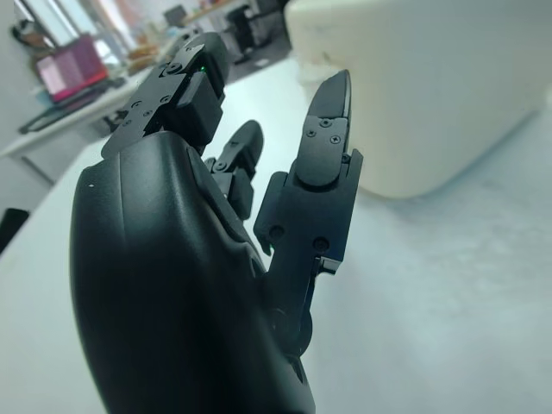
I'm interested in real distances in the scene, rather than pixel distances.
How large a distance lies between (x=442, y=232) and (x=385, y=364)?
96mm

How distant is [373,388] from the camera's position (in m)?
0.137

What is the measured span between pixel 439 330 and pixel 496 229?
79 millimetres

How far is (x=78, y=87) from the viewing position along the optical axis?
1.499 meters

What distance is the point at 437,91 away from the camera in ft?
0.473

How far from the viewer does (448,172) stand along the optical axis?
0.184 metres

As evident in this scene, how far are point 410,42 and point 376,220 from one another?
12.3 centimetres

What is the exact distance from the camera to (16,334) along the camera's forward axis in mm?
344

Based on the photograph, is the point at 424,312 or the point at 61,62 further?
the point at 61,62

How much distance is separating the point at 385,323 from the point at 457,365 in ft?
0.125

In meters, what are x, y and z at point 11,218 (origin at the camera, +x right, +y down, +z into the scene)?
(-0.896, 0.064, 0.872)

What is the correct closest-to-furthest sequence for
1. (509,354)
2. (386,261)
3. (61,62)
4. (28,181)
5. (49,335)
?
(509,354), (386,261), (49,335), (61,62), (28,181)

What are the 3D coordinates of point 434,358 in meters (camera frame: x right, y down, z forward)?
(0.088, 0.085, 0.136)

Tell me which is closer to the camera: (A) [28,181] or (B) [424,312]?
(B) [424,312]

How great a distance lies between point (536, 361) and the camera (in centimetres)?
11.7

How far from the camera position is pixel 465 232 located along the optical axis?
0.173m

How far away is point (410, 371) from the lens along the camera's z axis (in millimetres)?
136

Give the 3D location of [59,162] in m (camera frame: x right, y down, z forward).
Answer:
(-1.656, -0.297, 2.003)

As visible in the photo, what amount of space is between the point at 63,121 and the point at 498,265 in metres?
1.725

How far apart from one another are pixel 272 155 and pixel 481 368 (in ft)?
0.939

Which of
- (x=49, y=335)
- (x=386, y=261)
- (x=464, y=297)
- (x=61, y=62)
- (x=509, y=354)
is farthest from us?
(x=61, y=62)

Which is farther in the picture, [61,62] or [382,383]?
[61,62]

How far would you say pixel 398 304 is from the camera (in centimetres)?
16.0
